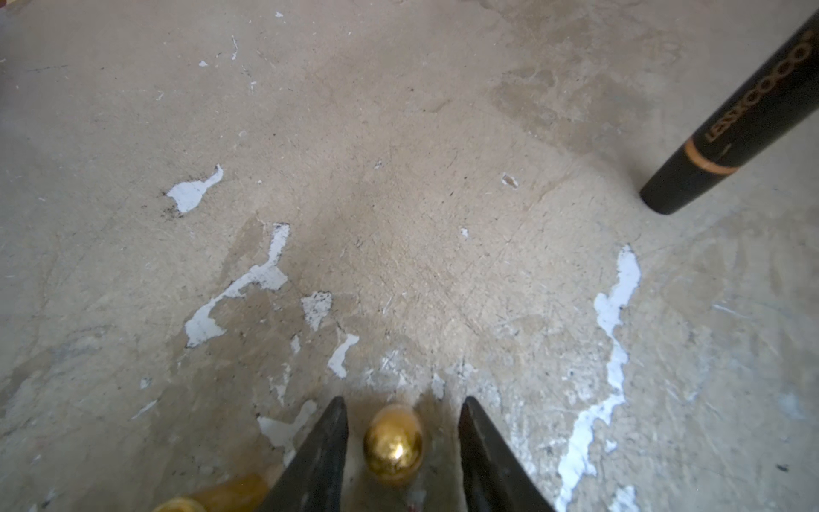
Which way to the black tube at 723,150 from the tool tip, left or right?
right
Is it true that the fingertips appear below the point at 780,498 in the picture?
no
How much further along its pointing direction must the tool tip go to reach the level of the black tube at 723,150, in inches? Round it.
2
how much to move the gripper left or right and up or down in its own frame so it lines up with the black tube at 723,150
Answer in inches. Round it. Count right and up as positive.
[5, 3]
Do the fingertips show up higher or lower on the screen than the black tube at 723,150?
lower
